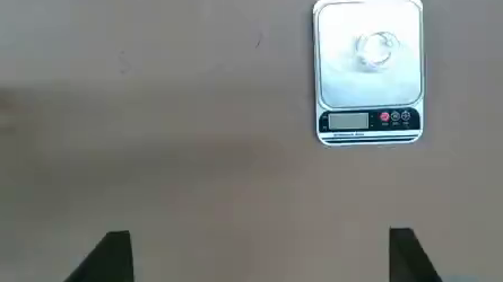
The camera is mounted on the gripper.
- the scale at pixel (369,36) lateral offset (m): 0.113 right
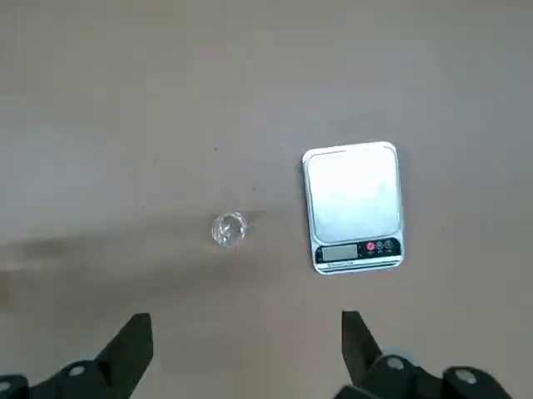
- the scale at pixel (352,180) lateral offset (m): 0.138 right
